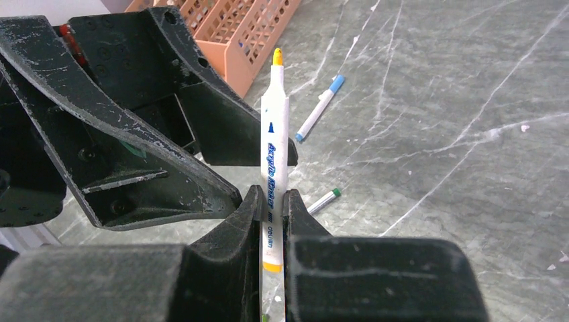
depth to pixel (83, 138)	0.139 m
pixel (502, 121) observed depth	0.355 m
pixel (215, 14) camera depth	0.568 m
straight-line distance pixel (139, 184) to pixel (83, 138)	0.034 m
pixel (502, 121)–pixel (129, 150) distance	0.404 m
